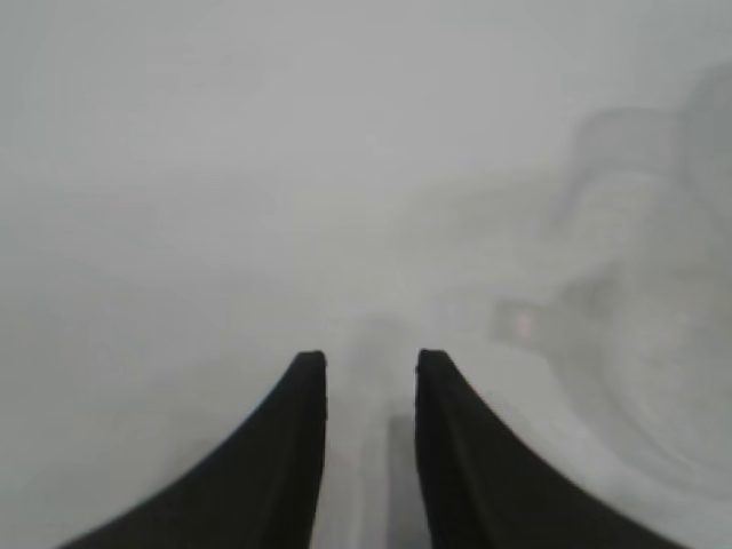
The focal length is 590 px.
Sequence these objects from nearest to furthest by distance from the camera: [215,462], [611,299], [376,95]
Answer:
[215,462]
[611,299]
[376,95]

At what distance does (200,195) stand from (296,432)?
0.471 feet

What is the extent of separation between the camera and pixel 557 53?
0.27 m

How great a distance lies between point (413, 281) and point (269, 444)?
4.40 inches

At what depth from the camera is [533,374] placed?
17.2 cm

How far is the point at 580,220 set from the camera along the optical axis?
0.681ft

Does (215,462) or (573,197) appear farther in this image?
(573,197)

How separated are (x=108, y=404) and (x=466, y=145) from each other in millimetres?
153

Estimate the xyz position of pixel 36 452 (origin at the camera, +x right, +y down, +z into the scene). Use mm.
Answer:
(-88, 50, 155)

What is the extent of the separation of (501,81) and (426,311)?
12.2 cm

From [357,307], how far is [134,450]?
0.07 m

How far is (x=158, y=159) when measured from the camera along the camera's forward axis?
0.22 metres

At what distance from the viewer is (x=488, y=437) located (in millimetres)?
87

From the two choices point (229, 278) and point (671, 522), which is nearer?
point (671, 522)

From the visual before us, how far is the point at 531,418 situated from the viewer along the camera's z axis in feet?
0.54

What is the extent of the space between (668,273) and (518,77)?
0.361 ft

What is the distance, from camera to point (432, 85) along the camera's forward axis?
252 mm

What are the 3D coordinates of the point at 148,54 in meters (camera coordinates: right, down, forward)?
(-0.100, -0.090, 0.263)

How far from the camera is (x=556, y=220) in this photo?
0.681ft

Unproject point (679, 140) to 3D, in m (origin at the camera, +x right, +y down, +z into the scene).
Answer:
(0.120, -0.046, 0.233)

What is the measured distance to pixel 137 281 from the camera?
189 millimetres

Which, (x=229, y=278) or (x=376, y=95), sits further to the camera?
(x=376, y=95)

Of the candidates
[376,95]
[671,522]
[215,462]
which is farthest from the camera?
[376,95]
